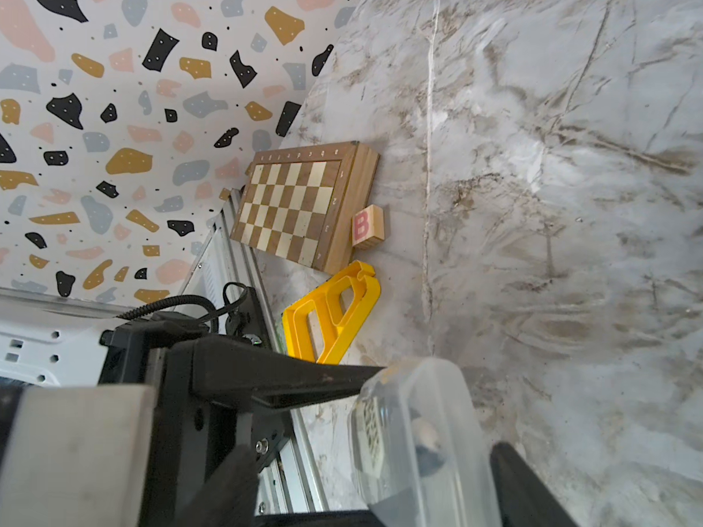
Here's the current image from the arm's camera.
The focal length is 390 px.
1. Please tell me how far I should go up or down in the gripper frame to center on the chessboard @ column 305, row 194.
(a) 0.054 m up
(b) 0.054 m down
(b) 0.054 m down
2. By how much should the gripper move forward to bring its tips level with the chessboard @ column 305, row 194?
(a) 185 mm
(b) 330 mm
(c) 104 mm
(b) 330 mm
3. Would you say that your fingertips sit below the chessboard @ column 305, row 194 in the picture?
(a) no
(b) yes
(b) yes
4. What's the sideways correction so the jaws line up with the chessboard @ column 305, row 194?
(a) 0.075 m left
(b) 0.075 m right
(a) 0.075 m left
